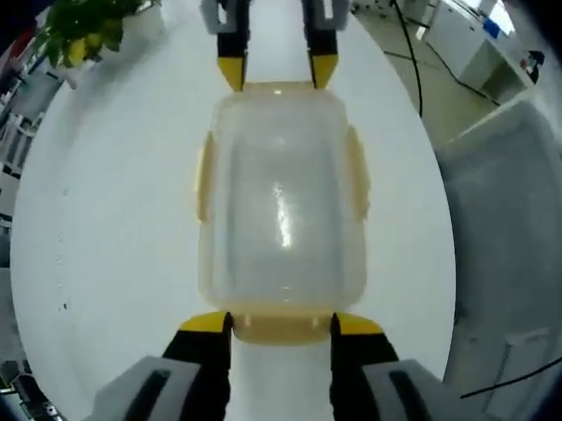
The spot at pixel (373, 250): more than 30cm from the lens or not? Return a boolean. False
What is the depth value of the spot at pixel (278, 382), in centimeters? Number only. 16
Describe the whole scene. Two grippers with black and yellow fingers, one at the top and one at the bottom, are at either end of a translucent container with pale yellow edges over a white table. A leafy plant is at the top left, and a large pale grey bin-like object is on the right. Parts of a room with cables and white furniture can be seen in the background.
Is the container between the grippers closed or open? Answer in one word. Closed
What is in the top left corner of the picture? It is a plant with green and yellowish leaves.
